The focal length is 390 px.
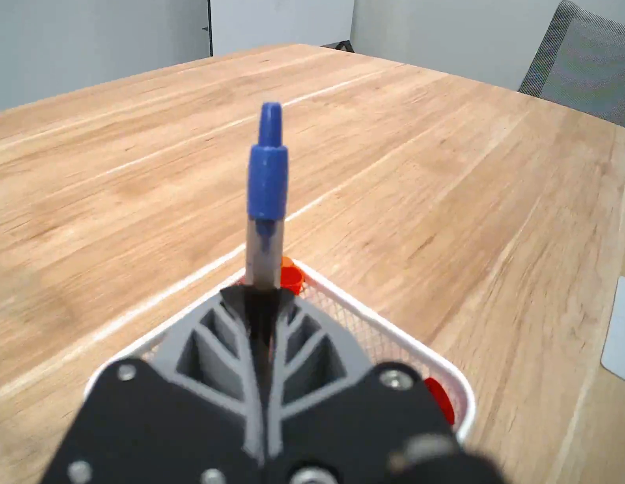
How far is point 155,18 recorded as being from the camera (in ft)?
5.654

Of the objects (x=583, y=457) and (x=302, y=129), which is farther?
(x=302, y=129)

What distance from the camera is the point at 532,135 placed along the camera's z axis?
0.568 metres

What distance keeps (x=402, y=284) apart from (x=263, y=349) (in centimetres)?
22.8

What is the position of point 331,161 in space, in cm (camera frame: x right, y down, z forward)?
(2.5, -9.5, 45.4)

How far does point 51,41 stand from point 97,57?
0.233m

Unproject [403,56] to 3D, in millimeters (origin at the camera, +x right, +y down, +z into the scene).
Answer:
(667, -1280, 2586)

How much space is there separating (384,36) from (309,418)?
9.753ft

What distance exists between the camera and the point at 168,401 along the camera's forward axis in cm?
6.9

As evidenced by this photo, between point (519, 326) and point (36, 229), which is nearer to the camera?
point (519, 326)

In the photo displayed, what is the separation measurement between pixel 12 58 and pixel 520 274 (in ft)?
6.344

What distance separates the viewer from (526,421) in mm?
236

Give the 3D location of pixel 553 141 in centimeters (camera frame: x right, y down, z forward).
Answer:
(36.1, -14.2, 55.7)

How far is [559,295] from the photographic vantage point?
321 millimetres

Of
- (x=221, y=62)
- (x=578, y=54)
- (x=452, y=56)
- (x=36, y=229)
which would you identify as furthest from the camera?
(x=452, y=56)

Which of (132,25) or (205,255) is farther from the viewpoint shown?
(132,25)

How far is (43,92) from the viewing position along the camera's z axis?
4.926 feet

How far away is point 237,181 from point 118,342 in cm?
21.4

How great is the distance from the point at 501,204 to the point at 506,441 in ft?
0.858

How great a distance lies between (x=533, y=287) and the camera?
32.5 centimetres

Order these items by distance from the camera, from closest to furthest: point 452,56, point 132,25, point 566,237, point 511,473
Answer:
point 511,473 < point 566,237 < point 132,25 < point 452,56

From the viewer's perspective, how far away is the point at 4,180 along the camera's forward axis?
0.364 meters

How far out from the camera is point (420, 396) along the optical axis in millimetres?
75
